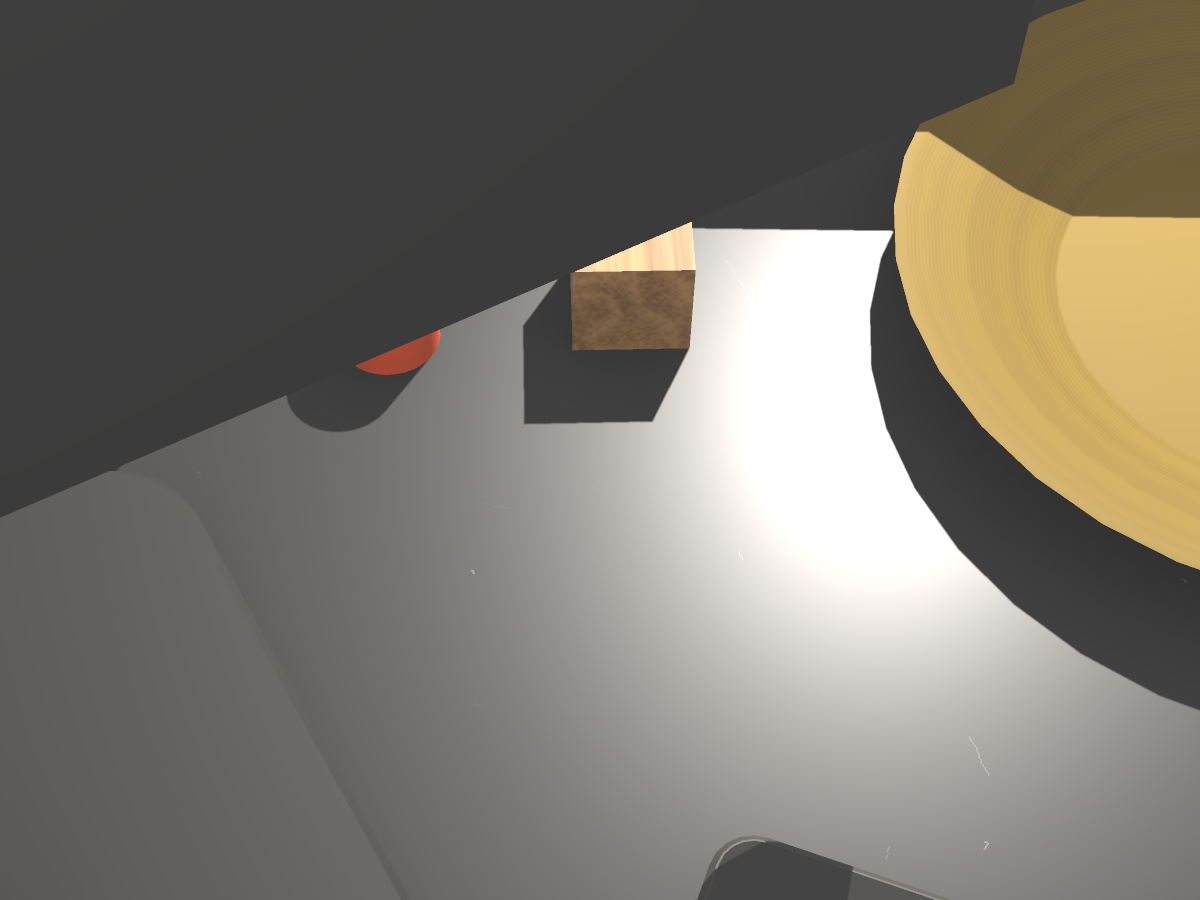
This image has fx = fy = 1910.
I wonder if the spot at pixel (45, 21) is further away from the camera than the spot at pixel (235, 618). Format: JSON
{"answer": false}
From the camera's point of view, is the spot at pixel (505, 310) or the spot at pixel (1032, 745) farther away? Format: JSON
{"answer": "spot at pixel (505, 310)"}
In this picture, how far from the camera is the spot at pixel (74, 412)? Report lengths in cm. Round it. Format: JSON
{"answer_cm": 31}
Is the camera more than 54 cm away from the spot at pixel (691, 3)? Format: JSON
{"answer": false}
